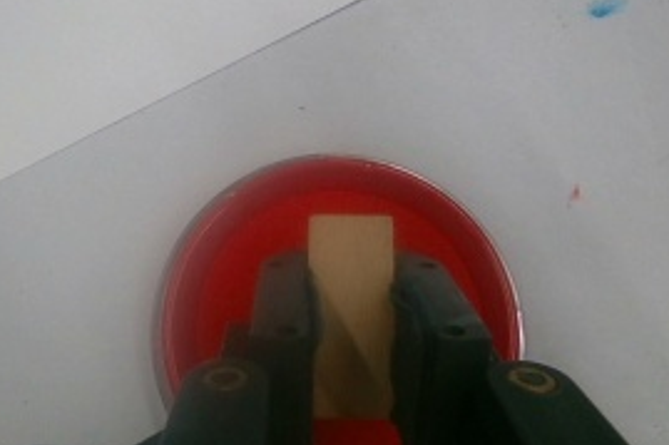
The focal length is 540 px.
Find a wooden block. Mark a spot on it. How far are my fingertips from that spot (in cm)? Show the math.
Where the fingertips would meet: at (345, 312), depth ≈ 11.2 cm
Wooden block: at (349, 237), depth ≈ 9.1 cm
Ahead = object depth − fingertip depth = 9.1 − 11.2 = -2.1 cm
Right of the fingertips ≈ -0.1 cm
Down from the fingertips ≈ -1.4 cm
Straight-line distance = √(ahead² + right² + down²) = √((-2.1)² + (-0.1)² + (-1.4)²) = 2.5 cm
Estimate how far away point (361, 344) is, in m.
0.09
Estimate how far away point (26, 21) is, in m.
0.14
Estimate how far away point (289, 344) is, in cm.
7.4
